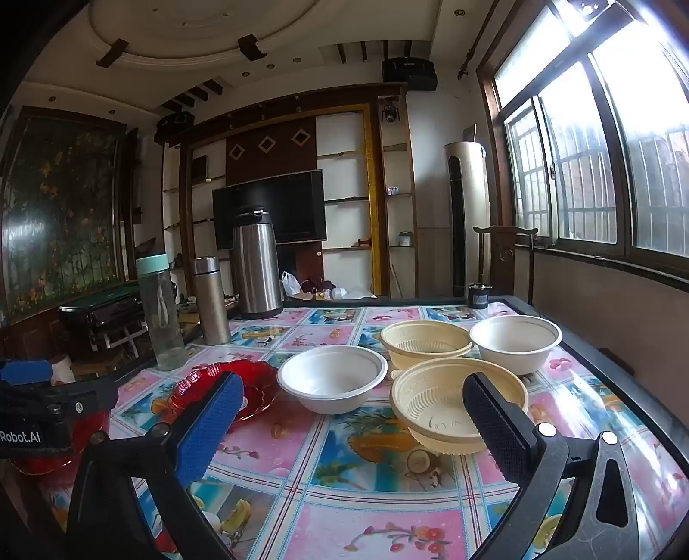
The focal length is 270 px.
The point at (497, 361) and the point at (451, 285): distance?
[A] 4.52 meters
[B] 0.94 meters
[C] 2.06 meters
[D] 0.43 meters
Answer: [C]
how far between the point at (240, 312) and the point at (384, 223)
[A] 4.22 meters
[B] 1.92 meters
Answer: [B]
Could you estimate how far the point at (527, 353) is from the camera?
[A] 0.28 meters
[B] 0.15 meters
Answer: [A]
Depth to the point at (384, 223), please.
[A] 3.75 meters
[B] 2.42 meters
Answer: [B]
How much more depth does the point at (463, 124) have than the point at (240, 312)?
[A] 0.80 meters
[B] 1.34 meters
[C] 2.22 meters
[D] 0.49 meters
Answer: [B]
